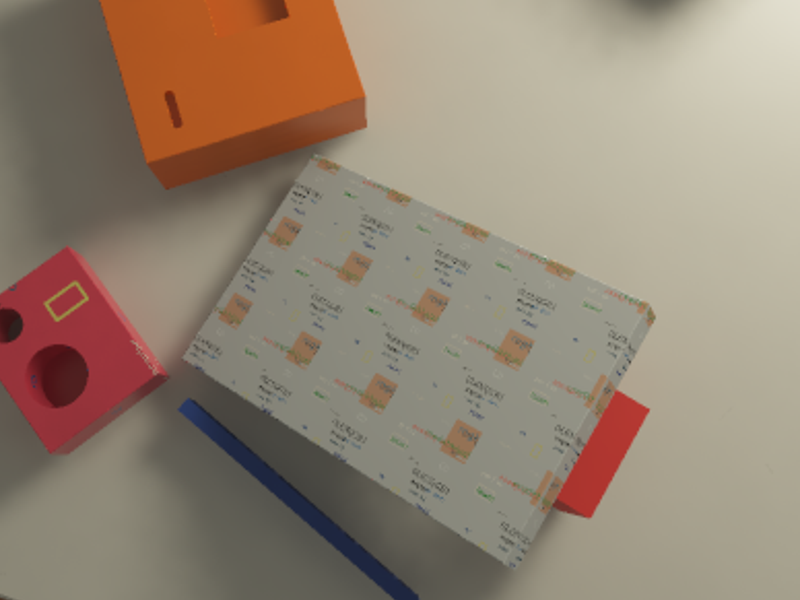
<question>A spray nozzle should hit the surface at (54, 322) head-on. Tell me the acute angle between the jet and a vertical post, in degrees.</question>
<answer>0</answer>
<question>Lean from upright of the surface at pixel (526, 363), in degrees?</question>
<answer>64</answer>
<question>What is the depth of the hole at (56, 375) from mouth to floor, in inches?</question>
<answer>1.2</answer>
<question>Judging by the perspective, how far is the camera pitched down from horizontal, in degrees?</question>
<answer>82</answer>
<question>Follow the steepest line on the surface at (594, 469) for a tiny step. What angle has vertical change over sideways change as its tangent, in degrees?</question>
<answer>0</answer>
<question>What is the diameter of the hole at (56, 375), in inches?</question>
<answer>1.3</answer>
